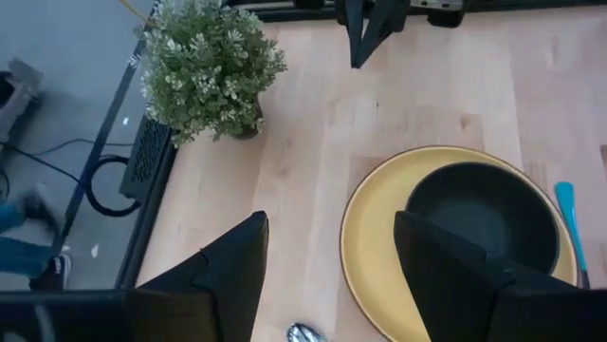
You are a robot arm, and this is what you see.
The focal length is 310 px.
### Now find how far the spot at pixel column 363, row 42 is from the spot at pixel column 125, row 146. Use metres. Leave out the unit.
1.724

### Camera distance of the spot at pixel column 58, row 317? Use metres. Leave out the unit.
0.035

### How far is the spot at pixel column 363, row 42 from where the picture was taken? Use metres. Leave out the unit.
0.290

